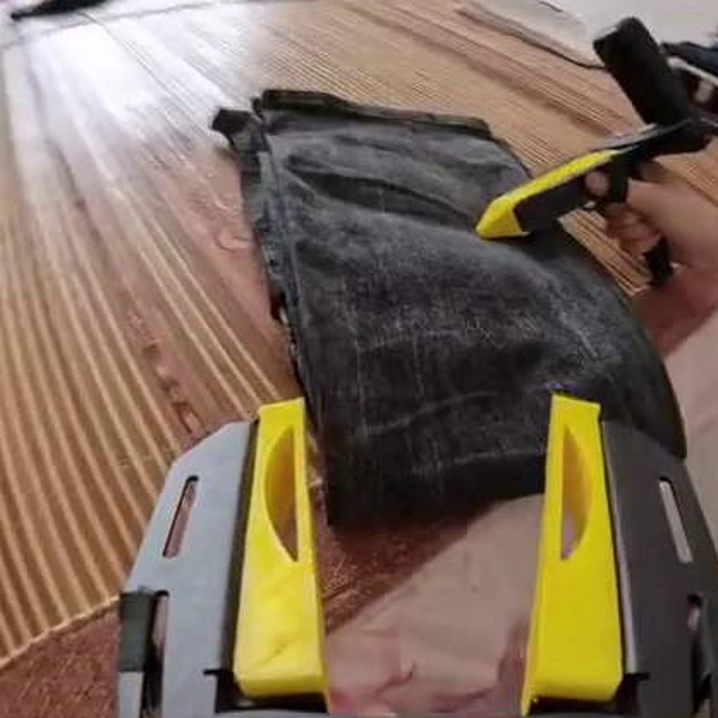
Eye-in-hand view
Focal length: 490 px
Is the point at column 667, row 227 further back in the scene than the point at column 509, row 409?
=> yep
At what distance from the camera does the point at column 626, row 370 appear? In mm, please. Leave out the unit.
=> 366
Of the point at column 457, row 457 and the point at column 131, row 193, which sits deeper in the scene?
=> point at column 131, row 193
Estimate how far from the lens the point at column 73, row 411 is. In mm, please. Leave out the unit.
=> 351
What distance is the point at column 35, row 428 from the camera at? In mm, please. Leave out the unit.
=> 337
dist the point at column 35, row 428 to the point at column 626, row 370? In mm, please. Leave out the unit.
=> 482
distance the point at column 131, row 193 and the point at column 509, row 409
In mm, please. Leave out the unit.
=> 501
